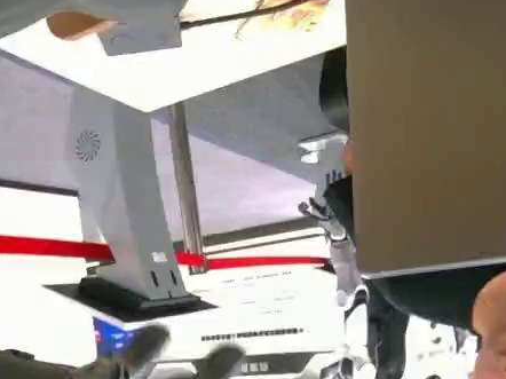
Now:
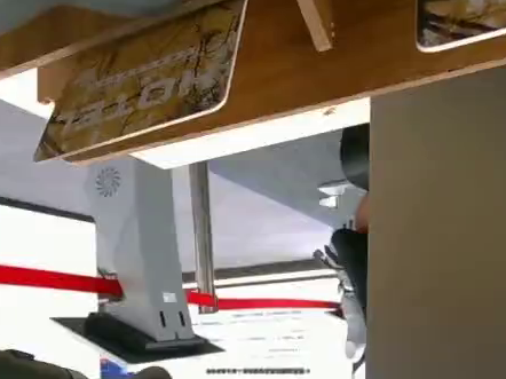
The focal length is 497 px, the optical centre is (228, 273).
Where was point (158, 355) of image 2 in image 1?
[153, 313]
